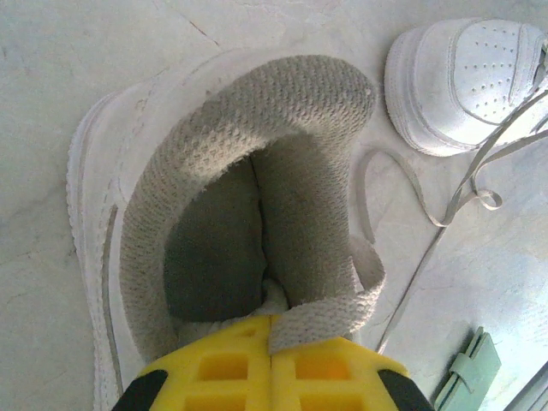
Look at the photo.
Check whether the spot at pixel (533, 77) lies at a greater depth than the spot at pixel (425, 374). Answer yes or no. no
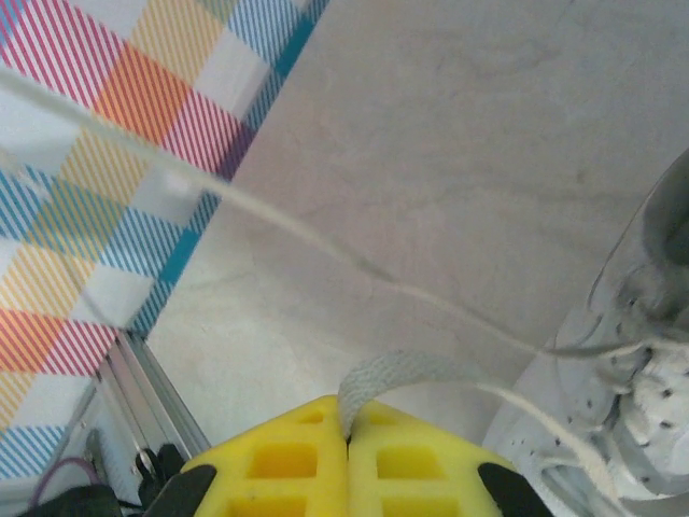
Check whether the spot at pixel (542, 106) lies at a greater depth than the spot at pixel (199, 402). Answer yes or no. no
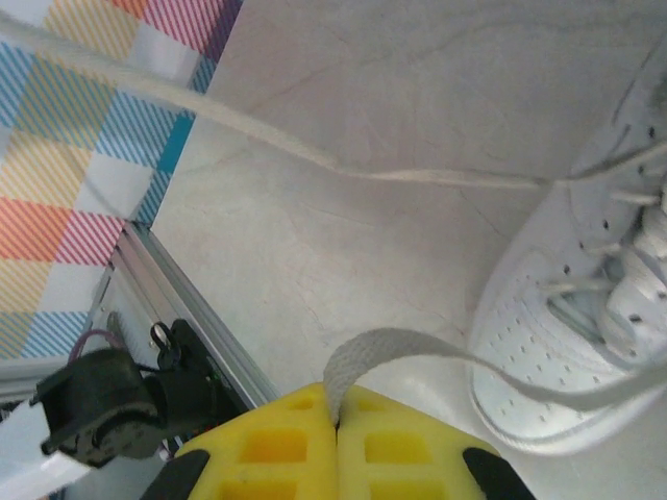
Check whether the spot at pixel (557, 84) lies at a greater depth than the spot at pixel (202, 392). Answer yes or no. no
